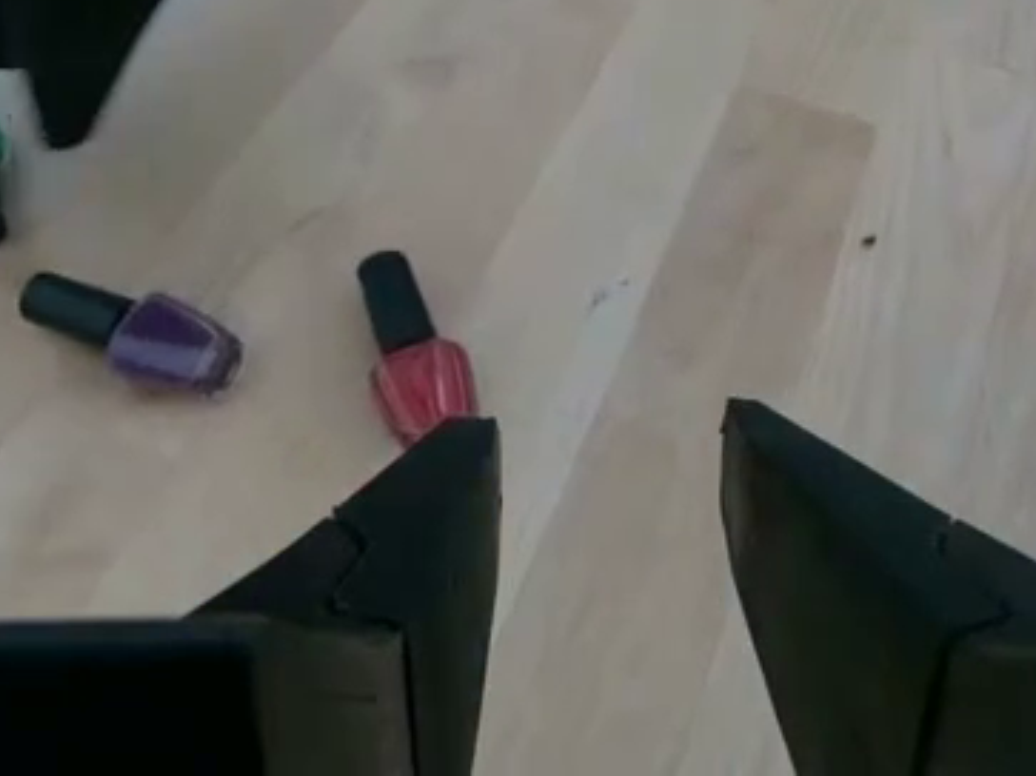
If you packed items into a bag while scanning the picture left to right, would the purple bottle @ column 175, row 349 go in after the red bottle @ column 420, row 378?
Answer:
no
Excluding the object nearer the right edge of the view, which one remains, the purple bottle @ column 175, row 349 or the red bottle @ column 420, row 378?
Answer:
the purple bottle
